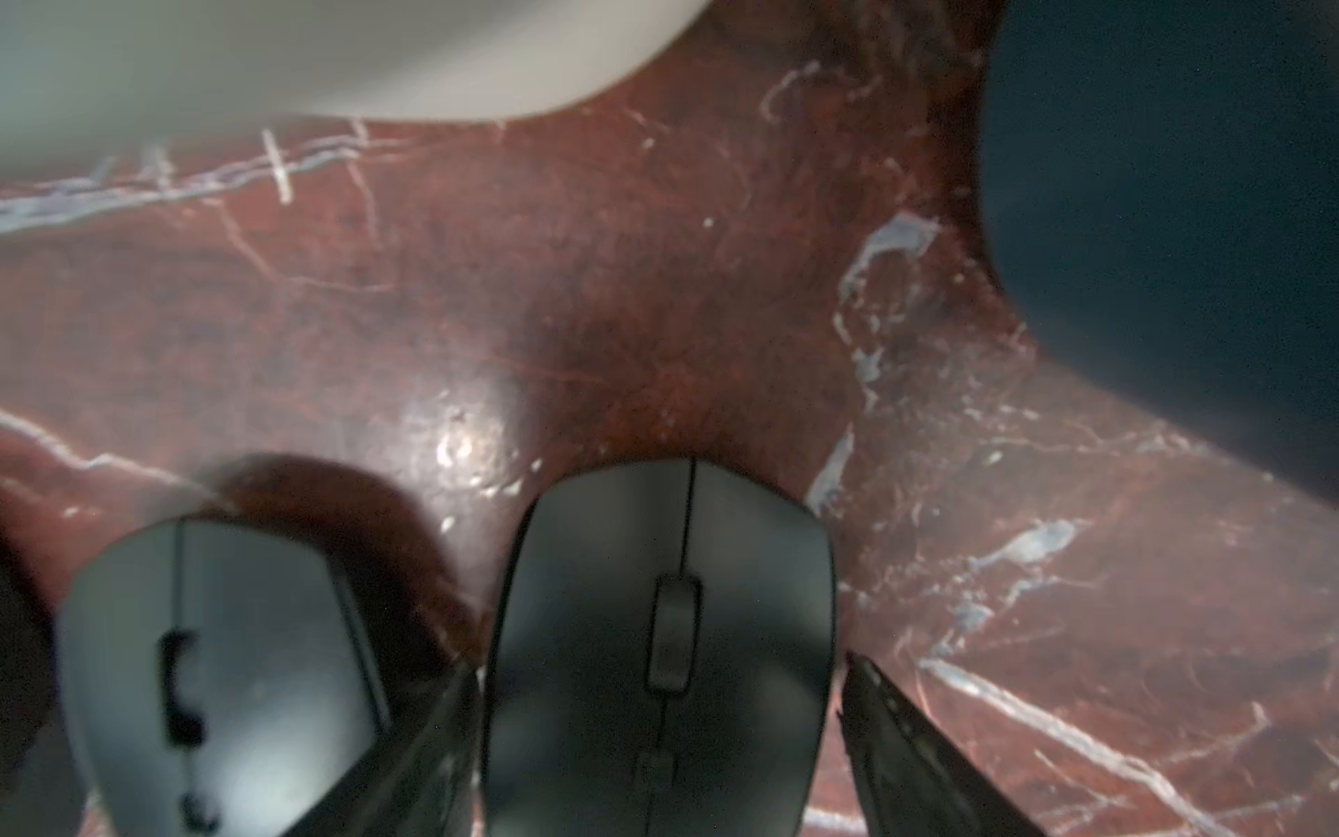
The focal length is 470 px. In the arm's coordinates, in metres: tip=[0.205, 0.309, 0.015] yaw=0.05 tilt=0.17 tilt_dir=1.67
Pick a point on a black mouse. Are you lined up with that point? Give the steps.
Black mouse: at (662, 667)
Spot straight below the gripper: (662, 682)
Error right in the image ≈ 0.000 m
Error up in the image ≈ 0.021 m
Image right, in the arm's axes = (cos(yaw), sin(yaw)) = (cos(0.05), sin(0.05)) = (0.999, 0.050)
Image up, in the arm's axes = (-sin(yaw), cos(yaw)) = (-0.050, 0.999)
Move = error right × image right + error up × image up = 0.000 × (0.999, 0.050) + 0.021 × (-0.050, 0.999) = (-0.001, 0.021) m
Goal = tip + move = (0.205, 0.309) + (-0.001, 0.021) = (0.204, 0.330) m
Distance to move = √((-0.001)² + 0.021²) = 0.021 m
Lined up (within 0.02 m)? 0.021 ≥ 0.02, so no
